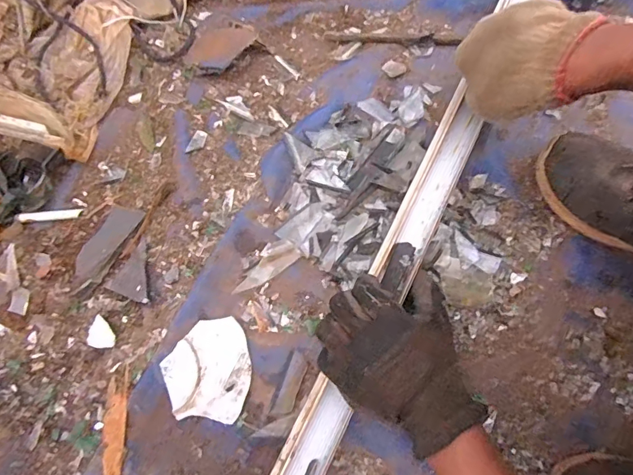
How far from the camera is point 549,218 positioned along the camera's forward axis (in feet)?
1.589

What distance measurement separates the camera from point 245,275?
1.493ft

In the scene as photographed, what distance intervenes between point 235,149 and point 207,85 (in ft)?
0.306

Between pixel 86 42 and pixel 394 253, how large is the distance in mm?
441

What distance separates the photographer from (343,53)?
1.745 ft

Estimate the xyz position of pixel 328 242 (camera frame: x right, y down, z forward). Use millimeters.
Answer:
(13, 5, 469)

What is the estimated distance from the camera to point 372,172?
462 mm

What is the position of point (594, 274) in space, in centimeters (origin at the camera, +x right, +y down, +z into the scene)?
(29.1, 3.9, 46.8)

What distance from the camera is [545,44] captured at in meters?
0.356

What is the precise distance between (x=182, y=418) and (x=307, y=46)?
44.4 cm

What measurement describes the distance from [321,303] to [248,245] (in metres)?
0.098

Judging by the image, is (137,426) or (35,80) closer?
(137,426)

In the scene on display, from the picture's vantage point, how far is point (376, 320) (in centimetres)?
35.1

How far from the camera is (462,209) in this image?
1.566 feet

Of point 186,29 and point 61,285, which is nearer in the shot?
point 61,285

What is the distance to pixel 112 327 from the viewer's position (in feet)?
1.467

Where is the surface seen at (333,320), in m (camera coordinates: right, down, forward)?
(0.014, 0.068, 0.363)

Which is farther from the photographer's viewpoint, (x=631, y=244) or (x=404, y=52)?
(x=404, y=52)

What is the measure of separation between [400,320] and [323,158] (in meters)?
0.220

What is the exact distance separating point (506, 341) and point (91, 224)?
44.9cm

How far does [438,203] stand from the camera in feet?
1.479
